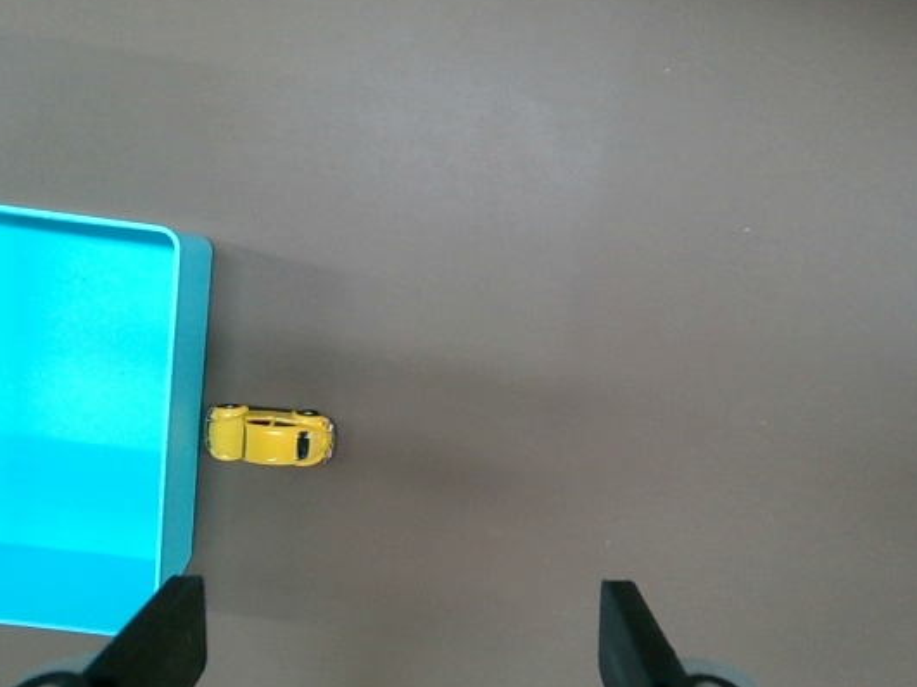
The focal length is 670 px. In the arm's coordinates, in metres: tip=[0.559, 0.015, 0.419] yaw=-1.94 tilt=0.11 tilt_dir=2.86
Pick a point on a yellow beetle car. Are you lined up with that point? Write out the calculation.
Yellow beetle car: pixel (240, 432)
Where the gripper would land: (430, 315)
Offset right in the picture ≈ -0.162 m
Offset up in the picture ≈ -0.092 m
Picture right, in the arm's axes = (cos(yaw), sin(yaw)) = (cos(-1.94), sin(-1.94)) = (-0.361, -0.933)
Picture up, in the arm's axes = (-sin(yaw), cos(yaw)) = (0.933, -0.361)
Move = offset right * picture right + offset up * picture up = -0.162 * (-0.361, -0.933) + (-0.092) * (0.933, -0.361) = (-0.027, 0.184) m
Goal = tip + move = (0.559, 0.015) + (-0.027, 0.184) = (0.532, 0.199) m
Distance to move = sqrt((-0.027)^2 + 0.184^2) = 0.186 m
Lined up (within 0.02 m)? 0.186 >= 0.02, so no
